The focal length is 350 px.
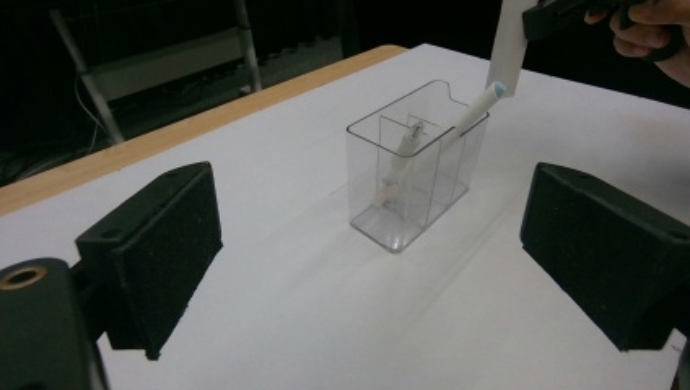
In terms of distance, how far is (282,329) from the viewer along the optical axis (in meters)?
0.26

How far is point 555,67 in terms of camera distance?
842 millimetres

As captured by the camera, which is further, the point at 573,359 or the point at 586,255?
the point at 573,359

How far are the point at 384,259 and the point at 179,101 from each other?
2113 millimetres

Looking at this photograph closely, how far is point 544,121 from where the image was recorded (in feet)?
1.54

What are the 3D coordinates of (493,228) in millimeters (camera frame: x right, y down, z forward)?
(138, 31, 327)

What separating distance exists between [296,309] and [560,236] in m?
0.22

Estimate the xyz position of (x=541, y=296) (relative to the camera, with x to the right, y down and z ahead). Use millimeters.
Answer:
(151, 78, 271)

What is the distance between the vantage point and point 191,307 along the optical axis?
0.27 metres

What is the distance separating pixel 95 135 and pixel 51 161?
221 mm

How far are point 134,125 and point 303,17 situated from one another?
1.39 metres

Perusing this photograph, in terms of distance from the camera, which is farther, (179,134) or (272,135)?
(179,134)

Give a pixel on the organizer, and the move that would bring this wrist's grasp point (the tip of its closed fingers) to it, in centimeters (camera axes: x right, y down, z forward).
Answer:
(415, 177), offset (4.2, -1.5, 14.7)

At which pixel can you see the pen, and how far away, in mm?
(476, 112), 279 mm

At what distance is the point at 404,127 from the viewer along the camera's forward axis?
285 mm

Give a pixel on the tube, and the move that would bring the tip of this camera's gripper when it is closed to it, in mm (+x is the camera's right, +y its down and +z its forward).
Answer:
[511, 38], offset (117, -122, 156)

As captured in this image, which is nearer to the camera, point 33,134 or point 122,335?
point 122,335

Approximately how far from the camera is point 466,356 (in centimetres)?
23.8

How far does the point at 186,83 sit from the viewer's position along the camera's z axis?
214.9cm

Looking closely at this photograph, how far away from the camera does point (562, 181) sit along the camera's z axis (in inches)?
3.36
